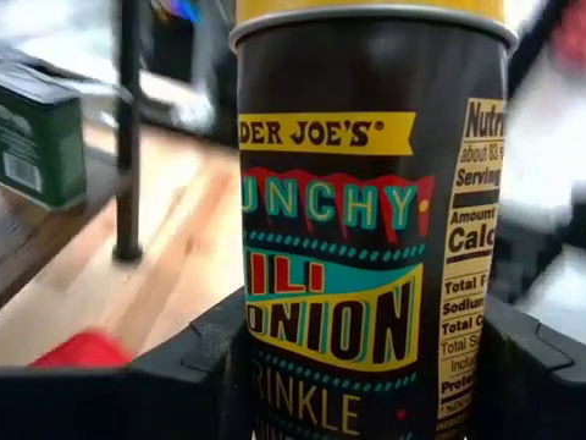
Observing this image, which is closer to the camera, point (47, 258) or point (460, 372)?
point (460, 372)

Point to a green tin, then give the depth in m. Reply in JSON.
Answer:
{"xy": [32, 147], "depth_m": 0.255}

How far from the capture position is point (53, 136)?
0.250m

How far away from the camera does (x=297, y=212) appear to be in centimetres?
6.5

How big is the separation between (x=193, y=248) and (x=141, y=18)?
240 mm

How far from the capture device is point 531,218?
0.656 metres

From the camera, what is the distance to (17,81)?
247 millimetres

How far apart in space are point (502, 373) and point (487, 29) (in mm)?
56

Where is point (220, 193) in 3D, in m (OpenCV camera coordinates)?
(-0.097, -0.035, 0.538)

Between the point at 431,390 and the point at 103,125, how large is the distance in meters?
0.626

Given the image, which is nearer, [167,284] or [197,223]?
[167,284]

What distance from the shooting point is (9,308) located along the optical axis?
0.340 m

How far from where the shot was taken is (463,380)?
71mm

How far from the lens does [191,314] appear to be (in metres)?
0.379

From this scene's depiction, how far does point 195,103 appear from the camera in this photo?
67.9cm

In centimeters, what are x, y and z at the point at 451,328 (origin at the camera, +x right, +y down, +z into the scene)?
(2.8, 1.9, 6.8)

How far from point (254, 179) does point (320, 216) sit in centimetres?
1.4

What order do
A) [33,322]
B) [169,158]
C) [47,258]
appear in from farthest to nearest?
1. [169,158]
2. [33,322]
3. [47,258]
